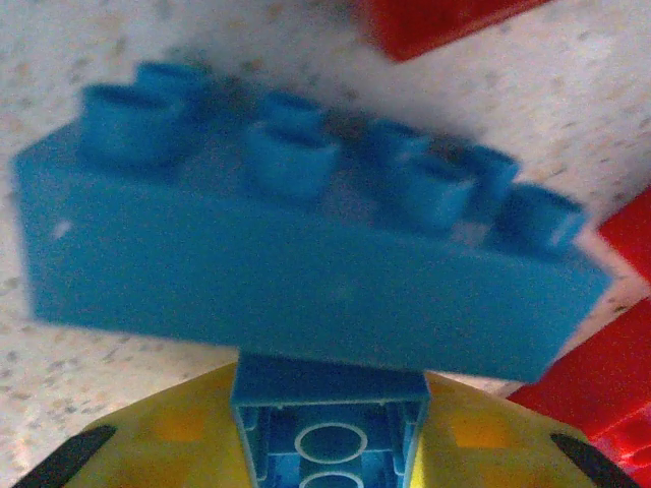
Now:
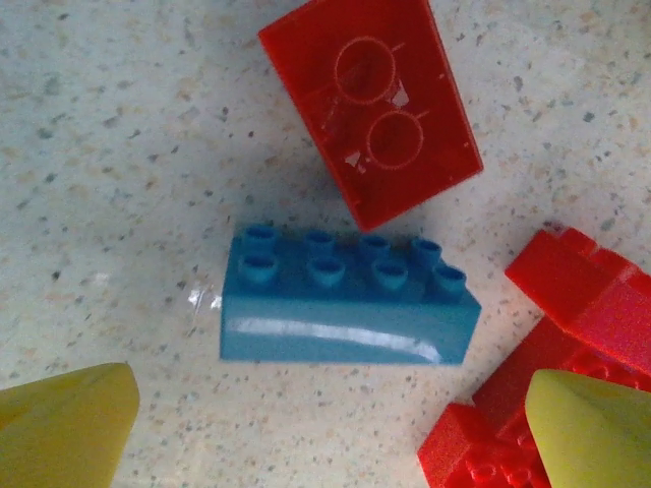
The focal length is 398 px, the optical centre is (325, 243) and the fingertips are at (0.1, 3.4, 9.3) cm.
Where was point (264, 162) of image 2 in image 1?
out of view
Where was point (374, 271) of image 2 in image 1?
[399, 172]
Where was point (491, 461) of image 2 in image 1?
out of view
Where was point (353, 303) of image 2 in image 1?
[345, 227]
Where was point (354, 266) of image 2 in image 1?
[355, 166]
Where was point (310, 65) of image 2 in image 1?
out of view
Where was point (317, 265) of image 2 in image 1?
[275, 133]
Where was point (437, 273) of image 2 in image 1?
[530, 195]
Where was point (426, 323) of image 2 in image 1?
[493, 301]
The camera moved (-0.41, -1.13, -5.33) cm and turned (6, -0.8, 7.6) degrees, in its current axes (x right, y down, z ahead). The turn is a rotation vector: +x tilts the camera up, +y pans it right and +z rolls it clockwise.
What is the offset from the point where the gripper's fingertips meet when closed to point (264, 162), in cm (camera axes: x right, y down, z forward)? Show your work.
Match in image 1: out of view, so can't triangulate
Depth: about 10.7 cm
Right of the camera = (x - centre x) * depth / focal length = (264 - 325) * 10.7 / 398 = -1.6 cm
Down from the camera = (y - centre y) * depth / focal length = (162 - 243) * 10.7 / 398 = -2.2 cm
From the fingertips = (right, down, depth) - fingertips = (-1.6, -2.2, 10.7) - (0.1, 3.4, 9.3) = (-1.7, -5.6, 1.4) cm
Is that point where the fingertips would close? no
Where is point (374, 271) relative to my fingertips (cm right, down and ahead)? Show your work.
Match in image 1: (399, 172)
Lens distortion: small
With the camera's turn undone = (399, 172) rotated by (-6, 0.8, -7.6) degrees = (396, 205)
Parallax in y = 205 - 271 = -66 px
Pixels from centre = 205 - 243 = -38 px
Depth = (focal length * move down - pixels from centre * move ahead) / parallax = (398 * (-1.13) - (-38) * (-5.33)) / (-66) = (-449.74 - 202.54) / (-66) = -652.28 / (-66) = 9.9 cm
Right of the camera = (x - centre x) * depth / focal length = (374 - 325) * 9.9 / 398 = 1.2 cm
Down from the camera = (y - centre y) * depth / focal length = (271 - 243) * 9.9 / 398 = 0.7 cm
From the fingertips = (right, down, depth) - fingertips = (1.2, 0.7, 9.9) - (0.1, 3.4, 9.3) = (1.1, -2.7, 0.6) cm
Is that point where the fingertips would close? no
